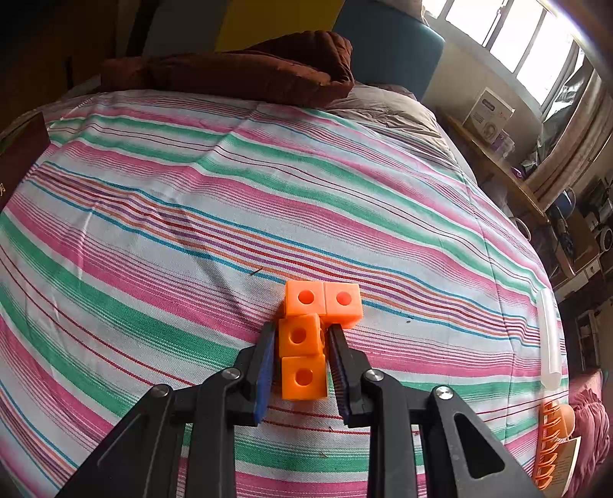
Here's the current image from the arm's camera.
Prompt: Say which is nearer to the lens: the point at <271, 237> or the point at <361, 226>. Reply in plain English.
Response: The point at <271, 237> is nearer.

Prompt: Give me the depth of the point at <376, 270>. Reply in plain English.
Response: I'd estimate 16.4 centimeters.

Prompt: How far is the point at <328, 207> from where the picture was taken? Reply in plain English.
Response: Its depth is about 18.4 centimeters.

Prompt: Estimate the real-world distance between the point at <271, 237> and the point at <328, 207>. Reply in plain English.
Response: ~5.8 centimeters

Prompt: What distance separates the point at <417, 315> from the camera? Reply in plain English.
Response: Somewhere near 15.3 centimeters.

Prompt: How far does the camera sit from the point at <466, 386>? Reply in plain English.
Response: Approximately 13.0 centimeters.

